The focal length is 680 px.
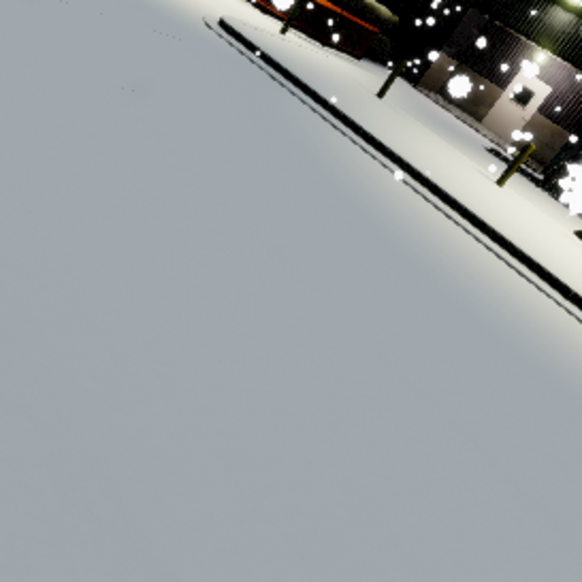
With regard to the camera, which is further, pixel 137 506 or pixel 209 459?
pixel 209 459

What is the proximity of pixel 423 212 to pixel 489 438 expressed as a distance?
6.30 m

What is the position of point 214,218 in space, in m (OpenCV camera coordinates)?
(-0.82, -0.76, 7.00)

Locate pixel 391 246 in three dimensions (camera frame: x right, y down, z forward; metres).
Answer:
(1.31, -0.63, 9.60)

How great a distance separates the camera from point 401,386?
6.34 metres

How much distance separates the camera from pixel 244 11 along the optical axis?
65.6 feet

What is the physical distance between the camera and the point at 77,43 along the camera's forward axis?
927 centimetres

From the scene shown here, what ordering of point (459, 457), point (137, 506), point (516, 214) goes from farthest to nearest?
point (516, 214)
point (459, 457)
point (137, 506)

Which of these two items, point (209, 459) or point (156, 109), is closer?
point (209, 459)

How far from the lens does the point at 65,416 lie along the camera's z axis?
3.69 m

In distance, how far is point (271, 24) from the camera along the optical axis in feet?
68.6

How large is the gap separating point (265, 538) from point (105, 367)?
1397mm

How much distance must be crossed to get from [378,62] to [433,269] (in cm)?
2050

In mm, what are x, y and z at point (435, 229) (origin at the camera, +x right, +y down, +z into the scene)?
(2324, -1043, 11704)

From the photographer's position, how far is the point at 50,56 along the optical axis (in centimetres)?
823

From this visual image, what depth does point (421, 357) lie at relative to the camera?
23.3 feet

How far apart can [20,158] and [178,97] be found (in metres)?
4.52

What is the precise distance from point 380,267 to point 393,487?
4.05 m

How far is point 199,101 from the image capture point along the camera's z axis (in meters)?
10.3

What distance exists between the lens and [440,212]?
1291 centimetres

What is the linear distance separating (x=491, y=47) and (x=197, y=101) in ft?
70.7

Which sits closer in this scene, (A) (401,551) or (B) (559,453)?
(A) (401,551)

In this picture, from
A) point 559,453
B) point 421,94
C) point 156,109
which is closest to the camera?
point 559,453
